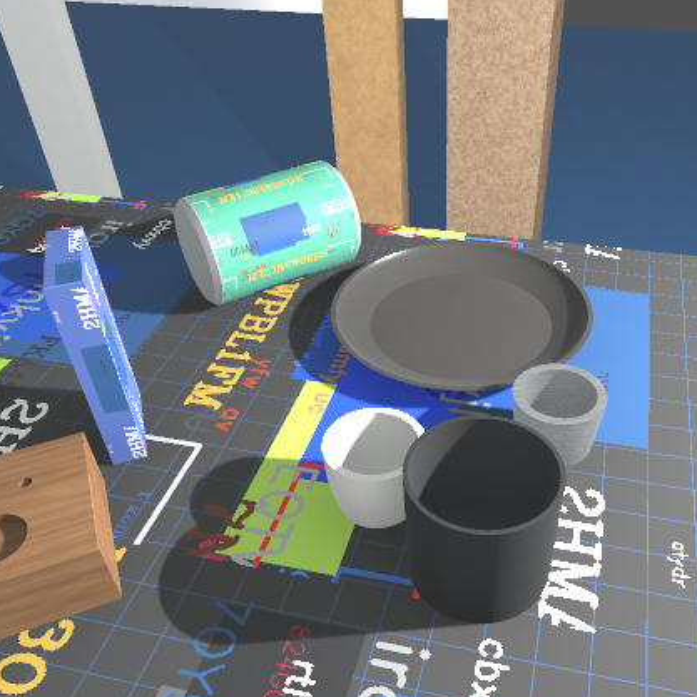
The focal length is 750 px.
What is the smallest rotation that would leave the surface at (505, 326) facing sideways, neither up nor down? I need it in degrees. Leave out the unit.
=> 90
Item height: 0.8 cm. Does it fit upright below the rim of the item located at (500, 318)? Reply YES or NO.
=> YES
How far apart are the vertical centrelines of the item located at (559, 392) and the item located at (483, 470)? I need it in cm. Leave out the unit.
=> 9.4
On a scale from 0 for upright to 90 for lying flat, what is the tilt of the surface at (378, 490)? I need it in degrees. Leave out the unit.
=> 1
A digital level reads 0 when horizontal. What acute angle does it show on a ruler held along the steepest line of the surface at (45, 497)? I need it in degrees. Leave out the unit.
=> 0
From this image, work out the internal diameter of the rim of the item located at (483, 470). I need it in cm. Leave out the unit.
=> 6.4
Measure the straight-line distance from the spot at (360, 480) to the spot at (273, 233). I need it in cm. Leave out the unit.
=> 21.7
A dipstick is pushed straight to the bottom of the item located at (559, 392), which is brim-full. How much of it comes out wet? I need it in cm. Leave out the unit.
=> 2.6
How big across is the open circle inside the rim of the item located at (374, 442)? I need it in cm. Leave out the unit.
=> 4.3
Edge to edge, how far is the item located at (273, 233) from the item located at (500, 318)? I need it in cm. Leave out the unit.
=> 1.3
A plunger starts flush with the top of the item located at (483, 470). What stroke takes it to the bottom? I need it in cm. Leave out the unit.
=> 5.6
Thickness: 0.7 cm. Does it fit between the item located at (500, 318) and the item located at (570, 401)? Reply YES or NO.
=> YES
